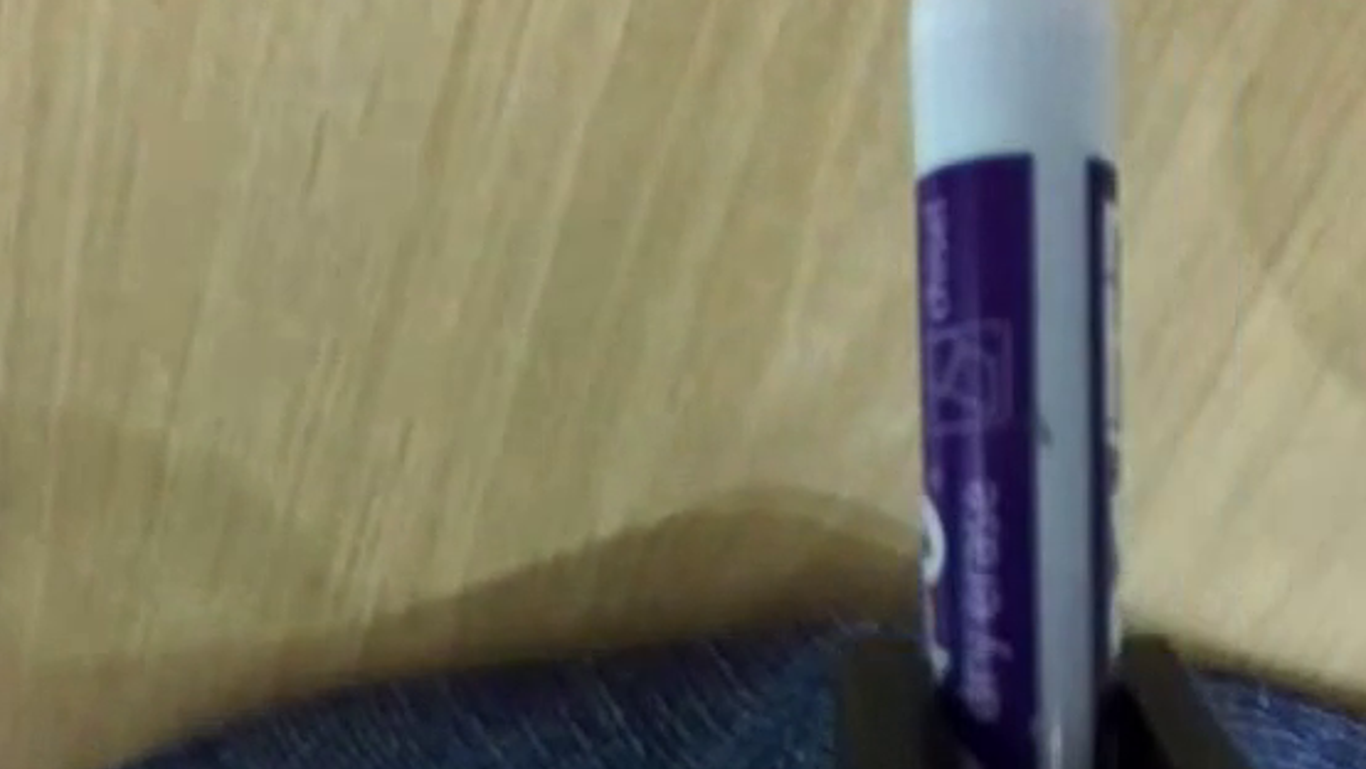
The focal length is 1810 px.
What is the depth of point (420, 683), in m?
0.32
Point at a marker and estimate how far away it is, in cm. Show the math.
Position in the image: (1017, 70)
Edges: (924, 497), (1114, 494)
Size in the image = √((1114 − 924)² + (497 − 494)²) = 190 px
Real size ≈ 1.6 cm
Depth = focal length × real size ÷ size in the image = 1810 × 1.6 ÷ 190 = 15.2 cm
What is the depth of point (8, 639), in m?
0.32
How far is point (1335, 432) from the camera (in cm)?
28.9
